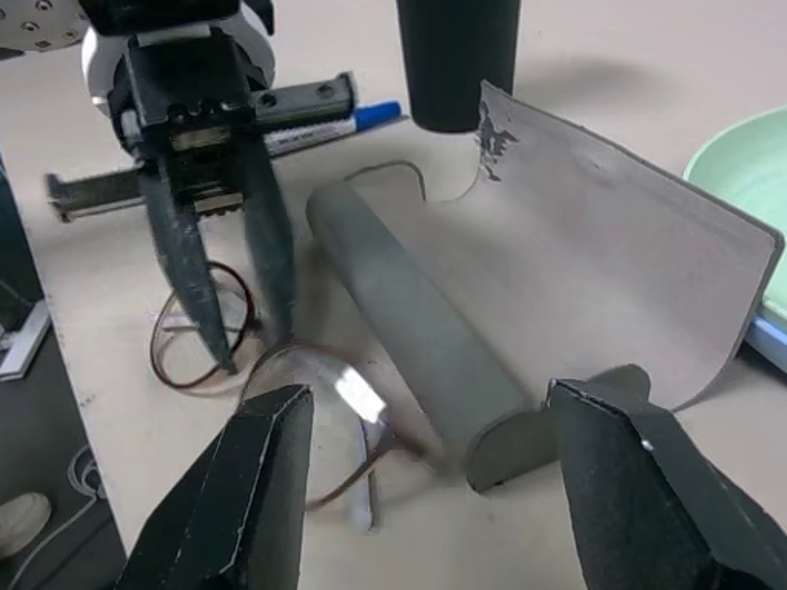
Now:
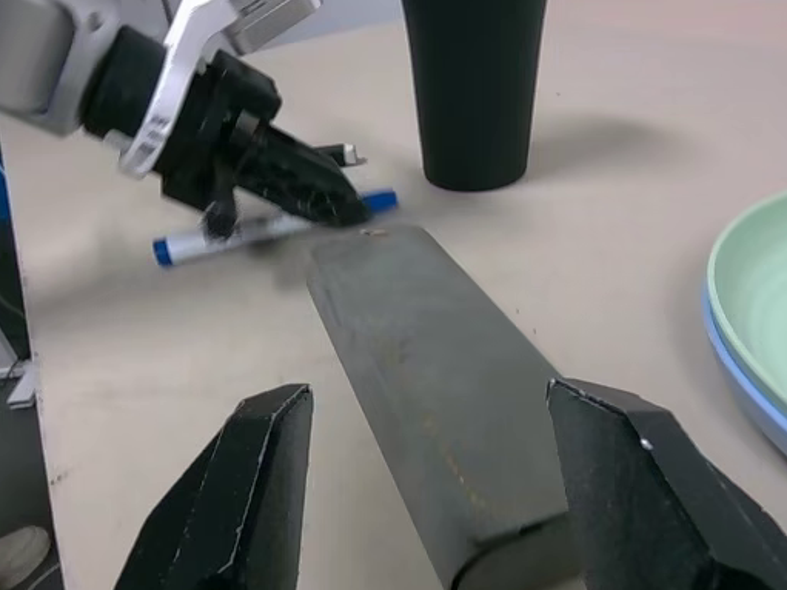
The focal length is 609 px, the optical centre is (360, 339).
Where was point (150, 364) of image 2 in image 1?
[158, 301]
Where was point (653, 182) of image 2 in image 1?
[633, 116]
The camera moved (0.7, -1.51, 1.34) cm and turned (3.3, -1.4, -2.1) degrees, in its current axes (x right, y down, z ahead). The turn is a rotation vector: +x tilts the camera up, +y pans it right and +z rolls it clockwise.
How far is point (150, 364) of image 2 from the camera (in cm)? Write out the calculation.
Same point in image 1: (158, 301)
Lens distortion: small
Without the rotation = (158, 301) rotated by (-3.3, 1.4, 2.1) degrees = (176, 329)
Disparity in y = 329 - 364 = -35 px
Pixels from centre = 329 - 339 = -10 px
Depth = (focal length * move down - pixels from centre * move ahead) / disparity = (609 * (-1.51) - (-10) * 1.34) / (-35) = (-919.59 - (-13.4)) / (-35) = -906.19 / (-35) = 25.9 cm
